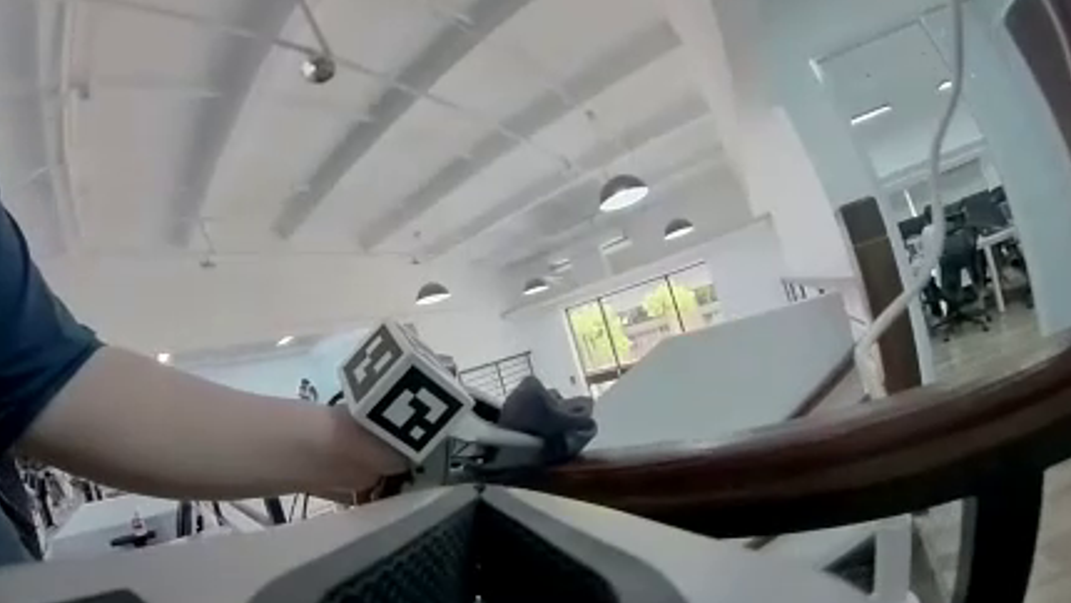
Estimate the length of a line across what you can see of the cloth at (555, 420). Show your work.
Actual size ≈ 9.0 cm
Opposite edges: (515, 387), (586, 445)
Size in the image = √((586 - 515)² + (445 - 387)²) = 92 px
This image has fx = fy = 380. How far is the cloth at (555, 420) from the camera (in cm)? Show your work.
Distance from the camera = focal length · actual size / size in the image = 380 · 9.0 / 92 = 37.2 cm
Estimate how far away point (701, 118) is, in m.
4.18
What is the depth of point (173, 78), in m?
2.10
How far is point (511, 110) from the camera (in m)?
3.95
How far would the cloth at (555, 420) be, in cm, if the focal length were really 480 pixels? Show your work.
Distance from the camera = focal length · actual size / size in the image = 480 · 9.0 / 92 = 47.0 cm
